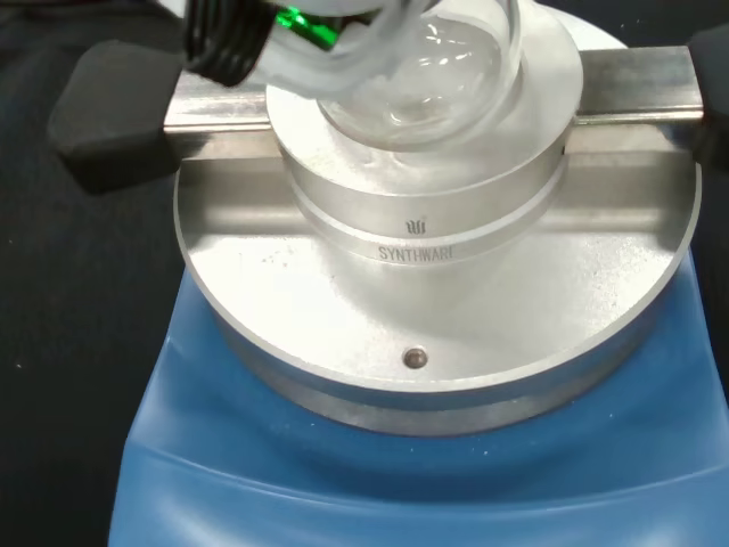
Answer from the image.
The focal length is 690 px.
[request] How far do you reckon the point near (x=424, y=67) is from the spot at pixel (x=190, y=168) in meters?
[reply] 0.074m
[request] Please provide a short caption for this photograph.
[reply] Clear glassware is positioned above a round metal block on a blue base.
[request] what is distance of the spot at pixel (x=393, y=245) to the camera
Answer in meters.
[reply] 0.169m
[request] Given the spot at pixel (x=146, y=467) and the point near (x=424, y=67), return the one closer to the camera.
[reply] The point near (x=424, y=67)
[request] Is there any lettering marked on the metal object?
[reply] Yes, there is.
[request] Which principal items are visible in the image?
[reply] Clear glassware, a round metal block, a blue base, dark gripper fingers and a black surface.
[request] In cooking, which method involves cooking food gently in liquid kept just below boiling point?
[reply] Simmering.
